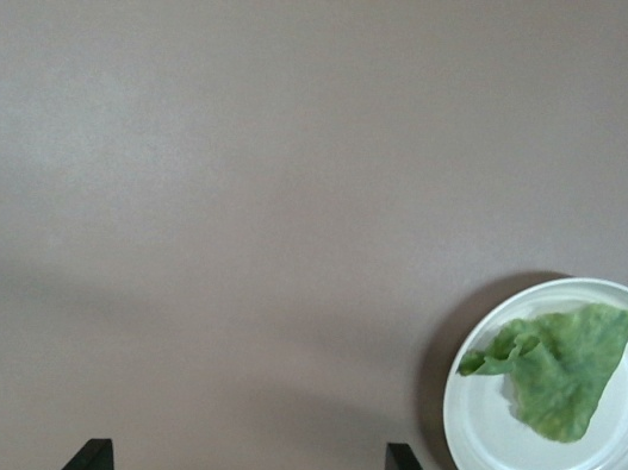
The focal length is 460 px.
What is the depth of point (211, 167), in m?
0.347
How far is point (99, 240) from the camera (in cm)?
35.0
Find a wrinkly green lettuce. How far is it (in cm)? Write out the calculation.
Location: (559, 357)
Edge pixels: (500, 332), (606, 383)
Apparent span = √((606 − 500)² + (383 − 332)²) = 118 px
Physical span ≈ 9.2 cm
Depth = focal length × physical span ÷ apparent span = 460 × 9.2 ÷ 118 = 35.9 cm
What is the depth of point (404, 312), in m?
0.368
